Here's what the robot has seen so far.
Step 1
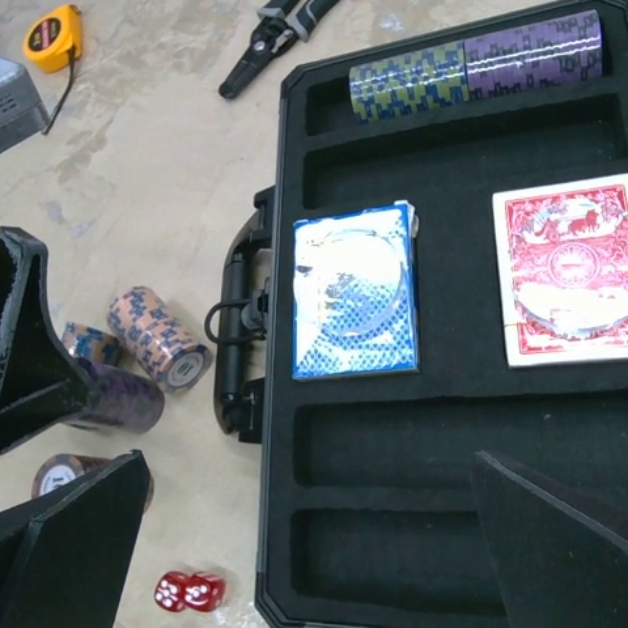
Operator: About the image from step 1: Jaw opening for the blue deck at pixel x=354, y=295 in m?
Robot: 0.064 m
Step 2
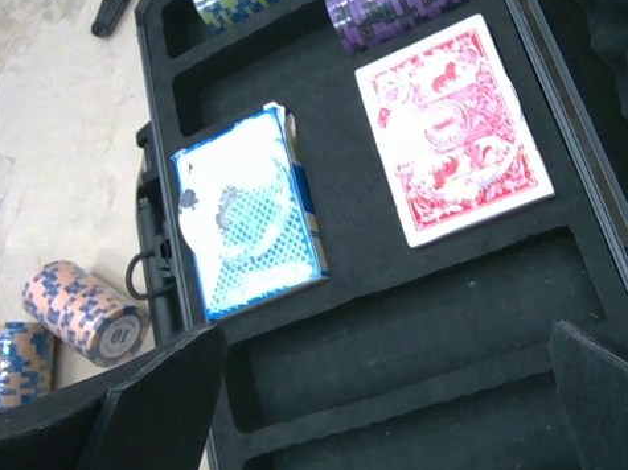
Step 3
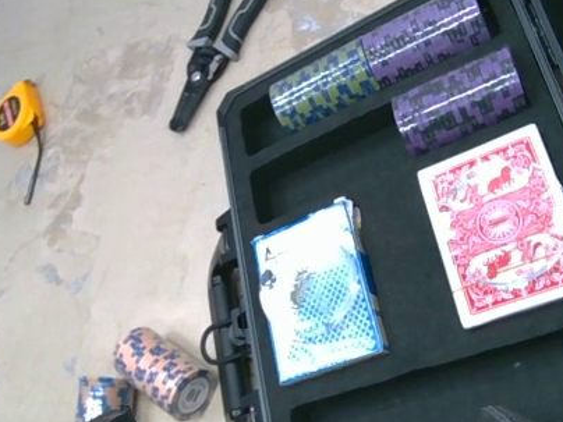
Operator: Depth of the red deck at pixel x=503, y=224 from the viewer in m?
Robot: About 0.297 m.
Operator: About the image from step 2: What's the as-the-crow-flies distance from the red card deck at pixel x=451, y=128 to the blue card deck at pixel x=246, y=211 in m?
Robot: Around 0.104 m, point to point.
